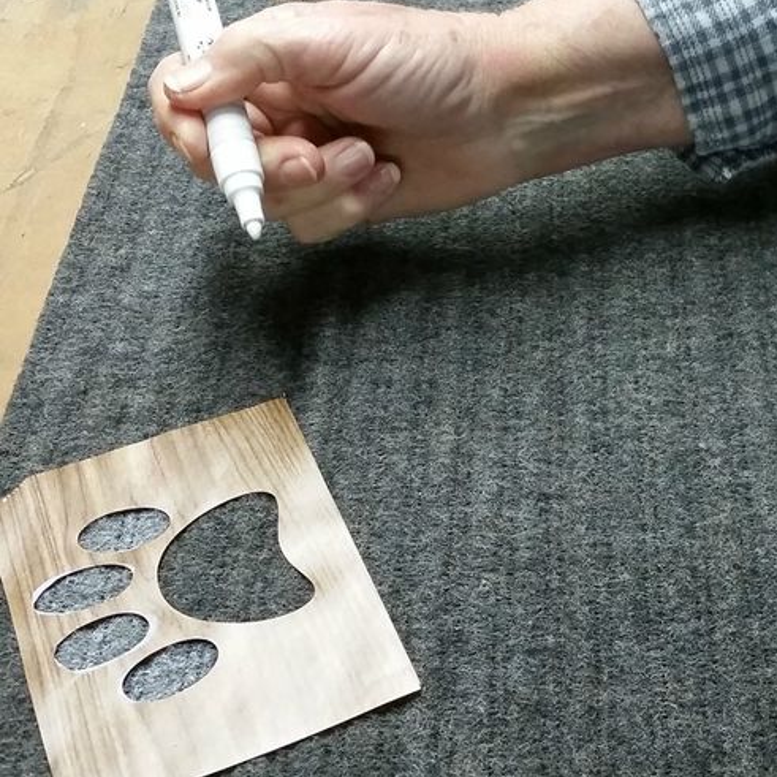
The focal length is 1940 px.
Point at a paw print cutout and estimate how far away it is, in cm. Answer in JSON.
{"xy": [185, 581], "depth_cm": 68.8}
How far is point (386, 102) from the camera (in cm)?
76.4
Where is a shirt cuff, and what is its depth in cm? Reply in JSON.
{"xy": [735, 37], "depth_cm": 77.9}
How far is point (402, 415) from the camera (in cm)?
73.5
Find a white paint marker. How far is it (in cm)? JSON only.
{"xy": [198, 43], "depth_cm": 76.5}
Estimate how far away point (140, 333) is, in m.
0.761
